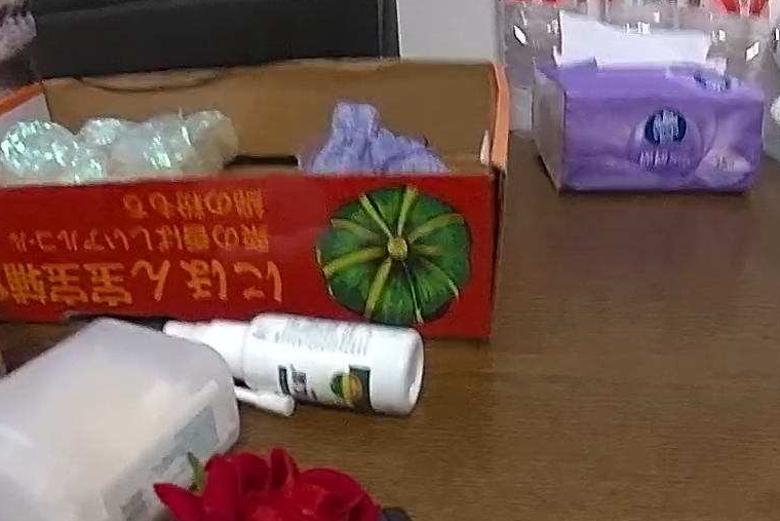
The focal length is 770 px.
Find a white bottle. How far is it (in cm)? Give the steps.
Location: (355, 366)
Edge pixels: (288, 395), (298, 316)
Size in pixels = √((298 − 288)² + (395 − 316)²) = 80 px
Actual size ≈ 2.8 cm
Depth = focal length × actual size / size in pixels = 770 × 2.8 / 80 = 26.9 cm
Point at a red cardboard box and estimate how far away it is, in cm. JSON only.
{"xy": [264, 236], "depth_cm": 29.7}
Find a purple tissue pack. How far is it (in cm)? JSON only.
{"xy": [612, 129], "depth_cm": 41.3}
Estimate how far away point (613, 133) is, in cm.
41.3
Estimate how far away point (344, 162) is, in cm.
42.9
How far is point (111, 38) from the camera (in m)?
0.504
